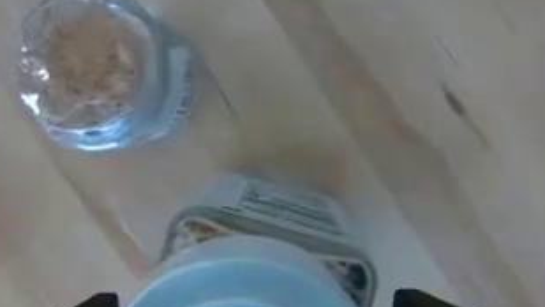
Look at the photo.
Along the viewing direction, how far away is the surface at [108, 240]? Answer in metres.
Its depth is about 0.191 m.
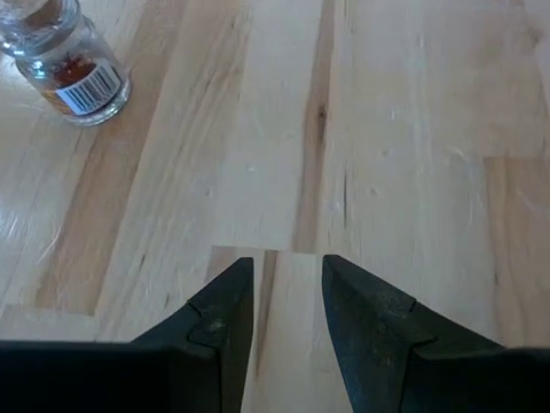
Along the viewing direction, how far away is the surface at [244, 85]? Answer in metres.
Its depth is about 0.189 m.
